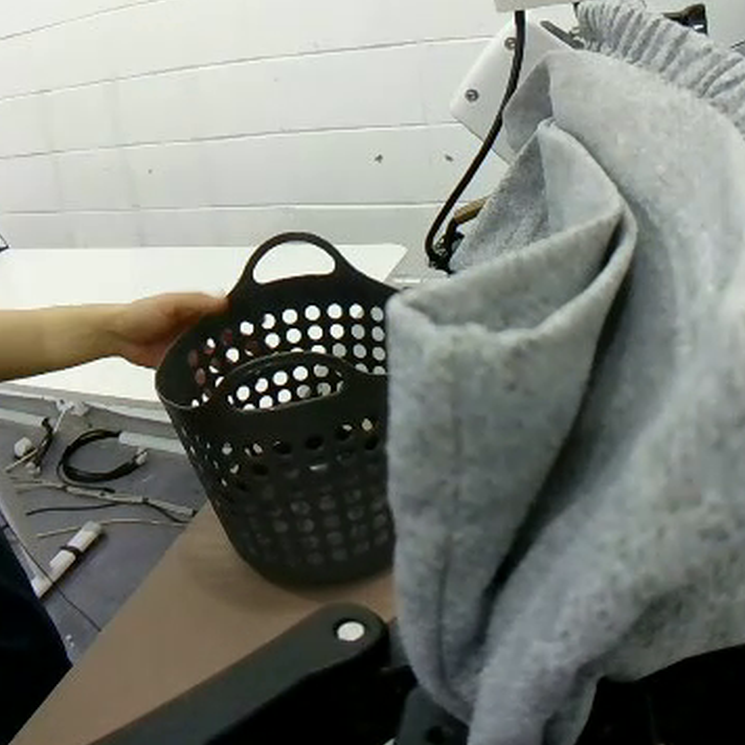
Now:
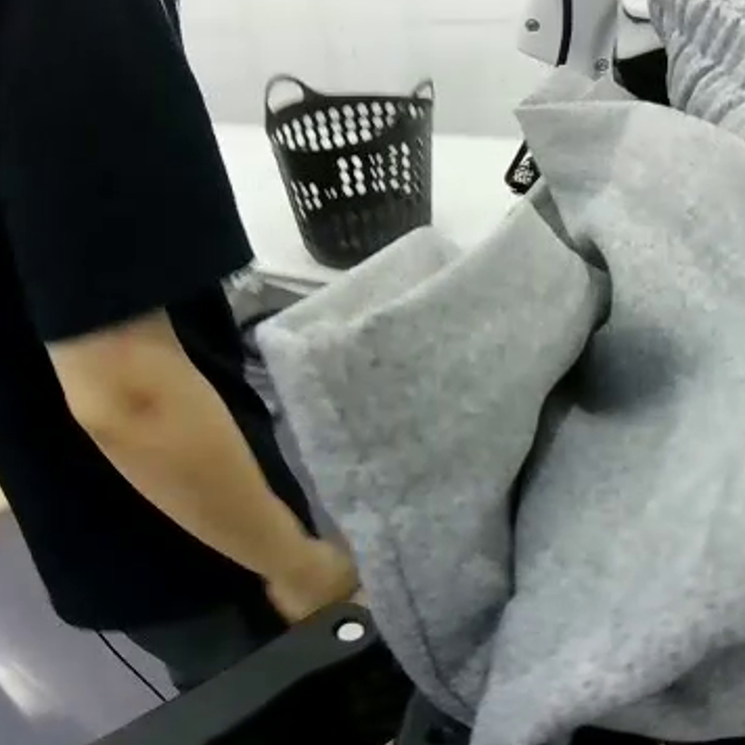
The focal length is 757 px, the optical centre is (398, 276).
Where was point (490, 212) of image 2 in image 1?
hidden
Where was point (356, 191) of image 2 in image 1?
hidden
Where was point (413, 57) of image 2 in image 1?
[202, 174]
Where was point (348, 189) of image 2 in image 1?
hidden
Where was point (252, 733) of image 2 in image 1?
on the gripper
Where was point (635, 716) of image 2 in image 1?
on the gripper
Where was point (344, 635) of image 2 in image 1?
on the gripper
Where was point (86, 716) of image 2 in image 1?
out of view
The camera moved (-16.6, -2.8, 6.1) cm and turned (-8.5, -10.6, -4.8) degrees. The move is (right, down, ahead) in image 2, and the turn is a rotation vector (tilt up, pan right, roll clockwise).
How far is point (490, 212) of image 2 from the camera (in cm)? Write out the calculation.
In image 1: hidden, so can't triangulate
Estimated depth ≈ 114.9 cm
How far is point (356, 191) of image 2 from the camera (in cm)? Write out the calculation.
In image 1: hidden, so can't triangulate
Estimated depth ≈ 101.3 cm
